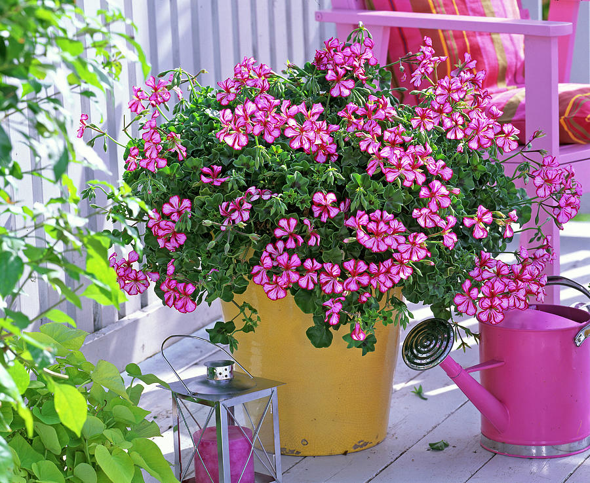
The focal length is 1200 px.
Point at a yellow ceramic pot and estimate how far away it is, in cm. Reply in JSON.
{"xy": [318, 379], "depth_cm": 198.5}
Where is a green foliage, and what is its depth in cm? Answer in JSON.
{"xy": [303, 178], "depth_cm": 181.0}
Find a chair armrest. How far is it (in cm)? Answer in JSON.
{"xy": [445, 23], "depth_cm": 247.4}
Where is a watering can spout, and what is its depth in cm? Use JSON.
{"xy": [437, 352], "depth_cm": 191.2}
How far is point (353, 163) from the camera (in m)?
1.877
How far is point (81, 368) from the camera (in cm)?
183.5
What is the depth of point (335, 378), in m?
1.988
